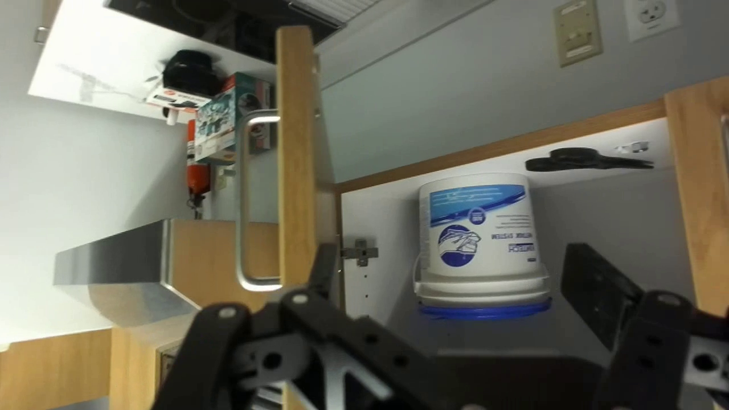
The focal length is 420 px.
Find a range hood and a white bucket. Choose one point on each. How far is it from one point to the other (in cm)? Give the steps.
Range hood: pixel (131, 262), depth ≈ 58.4 cm
White bucket: pixel (478, 233), depth ≈ 55.2 cm
Gap in the image plane ≈ 47.8 cm
Depth gap = 58.4 - 55.2 = 3.2 cm
Distance = sqrt(gap in the image plane^2 + depth gap^2) = sqrt(47.8^2 + 3.2^2) = 47.9 cm
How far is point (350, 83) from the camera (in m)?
1.172
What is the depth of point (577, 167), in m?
0.512
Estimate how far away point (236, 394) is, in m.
0.104
